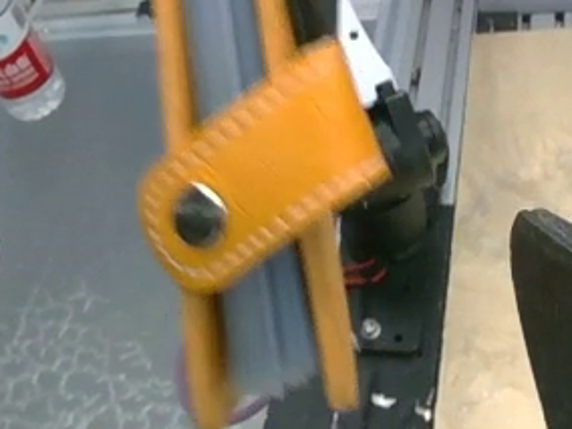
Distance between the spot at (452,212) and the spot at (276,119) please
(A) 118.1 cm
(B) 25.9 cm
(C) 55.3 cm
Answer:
C
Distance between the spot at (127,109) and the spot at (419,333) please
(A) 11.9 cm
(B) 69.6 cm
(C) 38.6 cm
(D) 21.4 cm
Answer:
C
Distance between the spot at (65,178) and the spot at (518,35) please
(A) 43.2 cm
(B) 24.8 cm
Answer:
A
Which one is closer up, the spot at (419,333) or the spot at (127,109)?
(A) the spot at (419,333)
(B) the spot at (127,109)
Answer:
A
